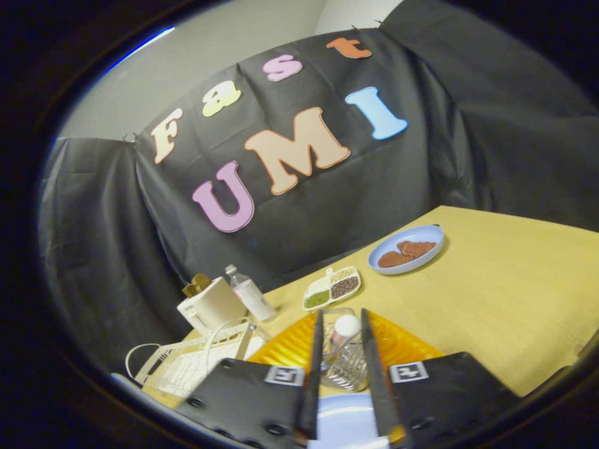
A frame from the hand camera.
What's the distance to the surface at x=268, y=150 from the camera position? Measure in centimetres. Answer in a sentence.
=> Along the camera's viewing axis, the surface at x=268, y=150 is 86.4cm out.
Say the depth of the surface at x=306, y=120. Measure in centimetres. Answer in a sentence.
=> From where the picture was taken, the surface at x=306, y=120 is about 80.5cm away.
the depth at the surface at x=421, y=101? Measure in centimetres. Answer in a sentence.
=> The surface at x=421, y=101 has a depth from the camera of 59.1cm.
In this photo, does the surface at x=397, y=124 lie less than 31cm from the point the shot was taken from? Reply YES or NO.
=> NO
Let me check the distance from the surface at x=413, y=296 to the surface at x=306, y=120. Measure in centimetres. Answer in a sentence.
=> The surface at x=306, y=120 lies at a distance from the surface at x=413, y=296 of about 86.7cm.
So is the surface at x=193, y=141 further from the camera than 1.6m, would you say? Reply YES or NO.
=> NO
